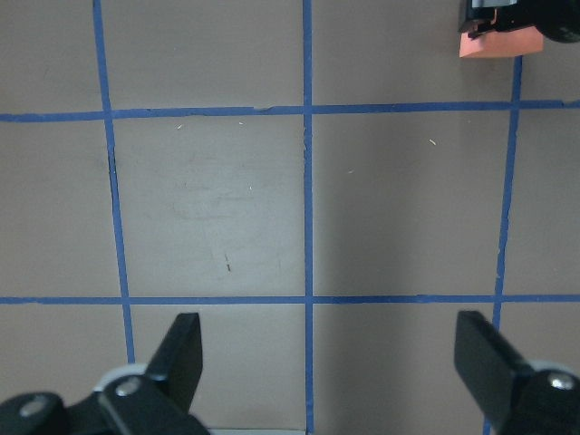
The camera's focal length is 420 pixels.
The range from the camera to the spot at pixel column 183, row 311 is 55.9 cm.
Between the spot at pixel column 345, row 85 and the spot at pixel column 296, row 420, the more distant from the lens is the spot at pixel column 296, row 420.
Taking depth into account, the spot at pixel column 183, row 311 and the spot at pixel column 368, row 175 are 29.8 cm apart.
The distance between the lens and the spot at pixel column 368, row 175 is 51.6 cm.
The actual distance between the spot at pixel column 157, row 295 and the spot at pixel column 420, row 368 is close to 36.2 cm.
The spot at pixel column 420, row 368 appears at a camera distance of 56.5 cm.
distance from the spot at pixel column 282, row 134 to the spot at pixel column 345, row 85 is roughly 9.3 cm
